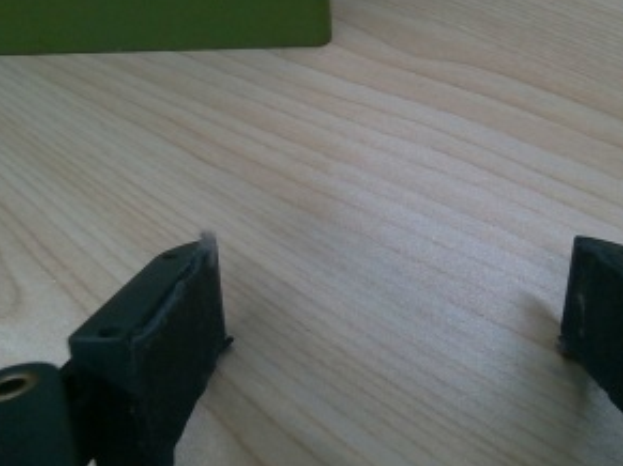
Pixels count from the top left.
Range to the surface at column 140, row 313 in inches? The depth is 2.9 inches.
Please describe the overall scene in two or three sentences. The photograph looks down on a pale wooden surface with visible grain lines. Two dark gripper fingers enter from the lower left and the right, with an open gap between them. Part of a green object with a straight lower edge is visible at the upper left.
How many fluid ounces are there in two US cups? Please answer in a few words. 16 fluid ounces
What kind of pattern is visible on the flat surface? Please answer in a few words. Light wood grain
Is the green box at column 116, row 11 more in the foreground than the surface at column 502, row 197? No.
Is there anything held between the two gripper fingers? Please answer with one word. No
